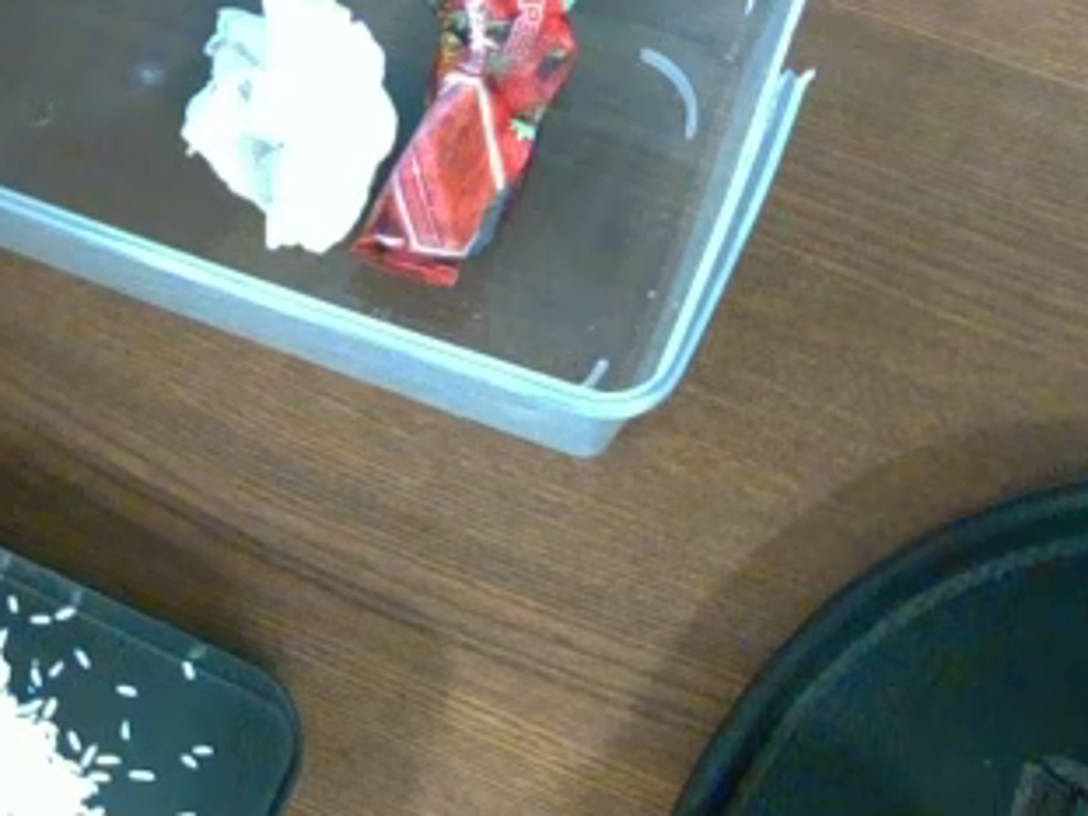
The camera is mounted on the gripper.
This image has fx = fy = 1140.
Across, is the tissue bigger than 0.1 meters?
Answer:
No
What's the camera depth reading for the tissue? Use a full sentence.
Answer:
The tissue sits 0.373 meters from the camera.
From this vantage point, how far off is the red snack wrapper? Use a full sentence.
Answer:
The red snack wrapper lies at roughly 0.394 meters from the camera.
